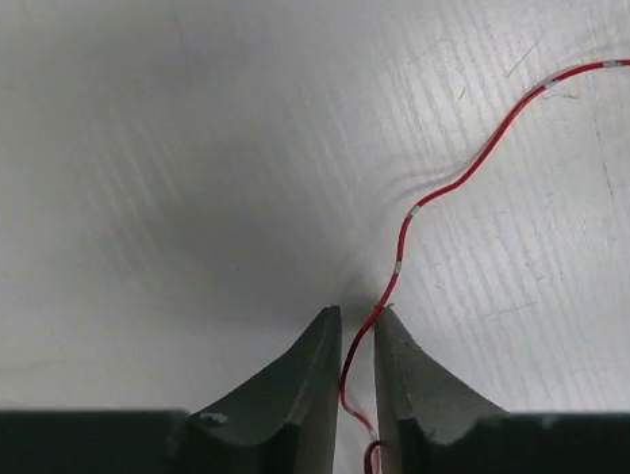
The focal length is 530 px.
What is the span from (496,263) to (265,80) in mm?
76

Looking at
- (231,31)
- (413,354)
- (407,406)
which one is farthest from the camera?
(231,31)

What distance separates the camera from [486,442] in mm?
32

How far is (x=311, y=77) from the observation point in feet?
0.423

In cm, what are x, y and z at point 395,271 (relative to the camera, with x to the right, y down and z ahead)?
(2.2, 0.9, 14.0)

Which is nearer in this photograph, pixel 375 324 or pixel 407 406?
pixel 407 406

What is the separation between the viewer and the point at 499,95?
0.129 m

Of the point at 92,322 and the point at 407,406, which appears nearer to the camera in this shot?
the point at 407,406

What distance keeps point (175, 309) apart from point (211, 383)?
0.024 m

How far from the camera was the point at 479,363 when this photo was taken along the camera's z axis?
14.8cm

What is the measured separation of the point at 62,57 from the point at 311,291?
8.1cm

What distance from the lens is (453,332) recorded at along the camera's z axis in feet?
0.477

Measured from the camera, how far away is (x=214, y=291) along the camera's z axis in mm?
143

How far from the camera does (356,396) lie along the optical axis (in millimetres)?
151

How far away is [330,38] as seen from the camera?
0.127 metres

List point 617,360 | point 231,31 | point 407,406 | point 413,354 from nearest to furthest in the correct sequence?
point 407,406
point 413,354
point 231,31
point 617,360

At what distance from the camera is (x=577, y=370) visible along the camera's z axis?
14.8 centimetres

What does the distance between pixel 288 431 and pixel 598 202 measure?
0.362 ft

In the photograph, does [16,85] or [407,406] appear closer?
[407,406]

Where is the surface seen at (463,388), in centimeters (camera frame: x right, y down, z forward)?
(2.5, 2.5, 8.7)

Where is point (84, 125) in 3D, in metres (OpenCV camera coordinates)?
(-0.055, -0.027, 0.133)

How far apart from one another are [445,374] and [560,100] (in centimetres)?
7.9
